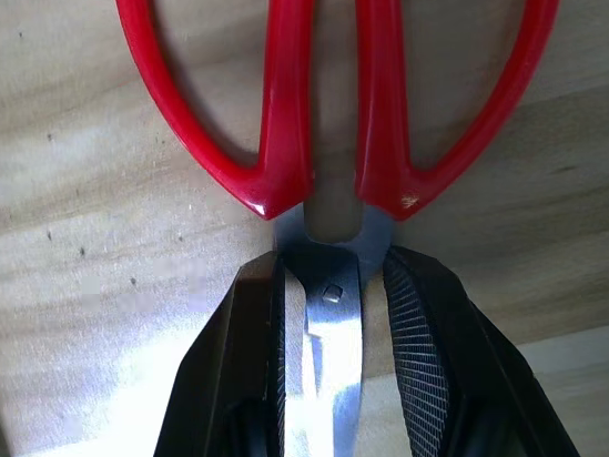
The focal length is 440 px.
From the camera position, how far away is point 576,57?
0.10 meters

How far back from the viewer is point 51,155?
10.4cm

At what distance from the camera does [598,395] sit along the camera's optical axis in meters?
0.12

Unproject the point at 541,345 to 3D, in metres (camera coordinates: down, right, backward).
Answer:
(0.031, 0.063, -0.117)

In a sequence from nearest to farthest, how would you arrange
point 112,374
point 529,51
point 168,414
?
point 168,414 < point 529,51 < point 112,374

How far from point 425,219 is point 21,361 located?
4.39 inches

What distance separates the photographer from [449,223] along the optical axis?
105 mm

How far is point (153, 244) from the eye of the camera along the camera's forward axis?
10.9 cm

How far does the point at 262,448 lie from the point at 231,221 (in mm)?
57

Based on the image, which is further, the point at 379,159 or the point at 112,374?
the point at 112,374

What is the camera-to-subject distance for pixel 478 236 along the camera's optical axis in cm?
10.7

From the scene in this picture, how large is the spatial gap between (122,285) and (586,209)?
0.12m

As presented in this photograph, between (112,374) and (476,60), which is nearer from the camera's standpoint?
(476,60)

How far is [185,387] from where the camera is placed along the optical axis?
2.47 inches

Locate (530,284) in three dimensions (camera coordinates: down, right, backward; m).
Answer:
(0.014, 0.058, -0.112)

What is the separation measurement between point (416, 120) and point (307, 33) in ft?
0.10

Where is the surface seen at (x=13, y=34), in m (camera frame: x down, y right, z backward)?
(-0.044, -0.066, -0.097)

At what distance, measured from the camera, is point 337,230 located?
0.336 ft

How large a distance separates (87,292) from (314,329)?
0.06 m

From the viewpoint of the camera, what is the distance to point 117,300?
11.2 cm

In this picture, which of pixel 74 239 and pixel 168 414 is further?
pixel 74 239

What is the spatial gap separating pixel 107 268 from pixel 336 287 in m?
0.06

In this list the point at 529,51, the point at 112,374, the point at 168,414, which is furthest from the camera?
the point at 112,374
